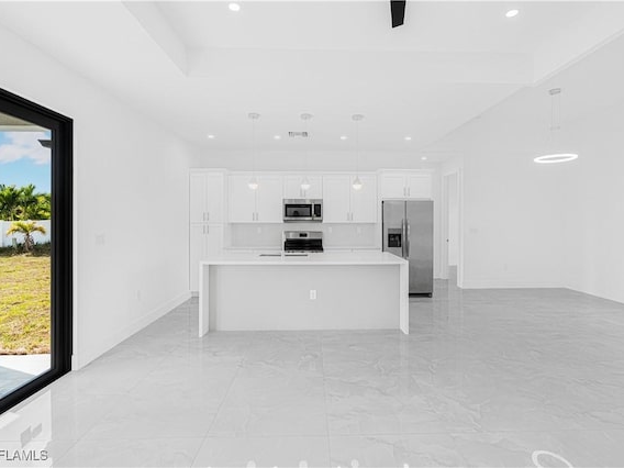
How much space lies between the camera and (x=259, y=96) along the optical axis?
13.6 feet

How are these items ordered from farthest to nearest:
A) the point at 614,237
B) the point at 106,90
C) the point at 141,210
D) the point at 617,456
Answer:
the point at 614,237, the point at 141,210, the point at 106,90, the point at 617,456

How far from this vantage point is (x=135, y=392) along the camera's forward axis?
9.62 feet

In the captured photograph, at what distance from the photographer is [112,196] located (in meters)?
4.08

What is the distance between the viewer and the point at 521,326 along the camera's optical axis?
4.63 m

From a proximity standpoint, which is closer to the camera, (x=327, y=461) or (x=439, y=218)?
(x=327, y=461)

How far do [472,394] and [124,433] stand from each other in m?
2.47

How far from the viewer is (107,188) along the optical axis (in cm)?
397

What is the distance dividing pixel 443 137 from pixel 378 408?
543 cm

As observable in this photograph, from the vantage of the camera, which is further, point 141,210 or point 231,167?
point 231,167

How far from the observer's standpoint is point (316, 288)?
4.74 m

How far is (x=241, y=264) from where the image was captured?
14.4 feet

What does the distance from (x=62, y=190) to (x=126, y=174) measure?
3.56 ft

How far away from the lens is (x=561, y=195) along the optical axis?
7325 millimetres

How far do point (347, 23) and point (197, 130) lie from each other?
3308 mm

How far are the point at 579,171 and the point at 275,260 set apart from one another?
6206 millimetres

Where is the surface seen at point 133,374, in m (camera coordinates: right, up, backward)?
(-1.58, -1.24, -3.30)

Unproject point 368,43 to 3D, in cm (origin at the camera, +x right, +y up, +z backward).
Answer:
(55, 184, -352)

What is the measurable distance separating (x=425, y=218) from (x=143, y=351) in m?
5.03

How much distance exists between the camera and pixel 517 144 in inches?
290

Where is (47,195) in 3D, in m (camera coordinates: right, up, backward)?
(-2.30, 0.34, -3.26)

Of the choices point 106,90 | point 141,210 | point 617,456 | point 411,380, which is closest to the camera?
point 617,456

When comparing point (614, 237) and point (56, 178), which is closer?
point (56, 178)
